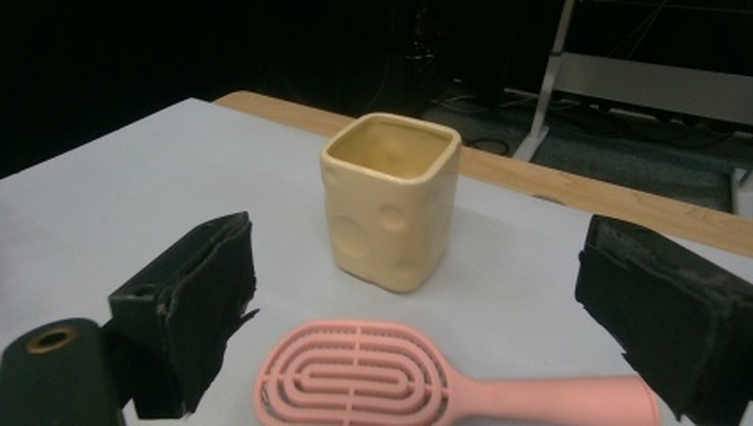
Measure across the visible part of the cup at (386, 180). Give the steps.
Real size: about 13.1 cm
Endpoints: (374, 283), (395, 116)
Size in pixels = sqrt((395 - 374)^2 + (283 - 116)^2) = 168 px
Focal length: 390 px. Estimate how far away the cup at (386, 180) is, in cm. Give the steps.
Distance from the camera = focal length * real size / size in pixels = 390 * 13.1 / 168 = 30.4 cm
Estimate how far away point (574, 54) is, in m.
1.48
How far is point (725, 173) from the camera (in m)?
1.48
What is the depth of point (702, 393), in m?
0.06
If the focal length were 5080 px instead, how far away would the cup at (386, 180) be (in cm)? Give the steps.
Distance from the camera = focal length * real size / size in pixels = 5080 * 13.1 / 168 = 396.1 cm
